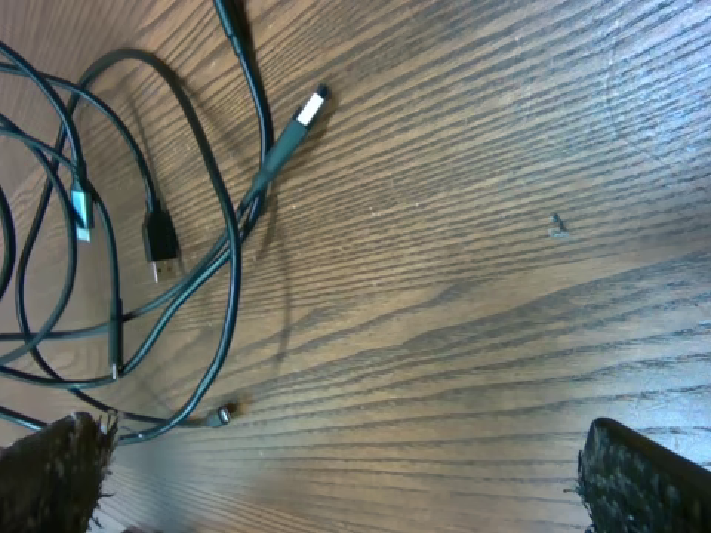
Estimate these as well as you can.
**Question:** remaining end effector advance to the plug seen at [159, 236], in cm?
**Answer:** 19.1

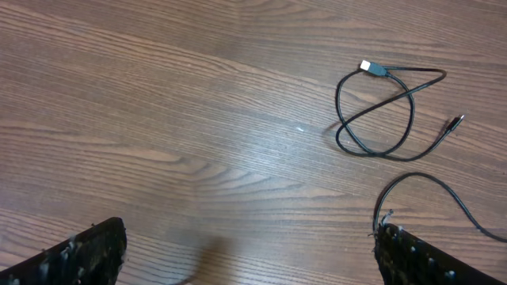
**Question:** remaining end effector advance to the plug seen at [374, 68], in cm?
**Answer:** 34.4

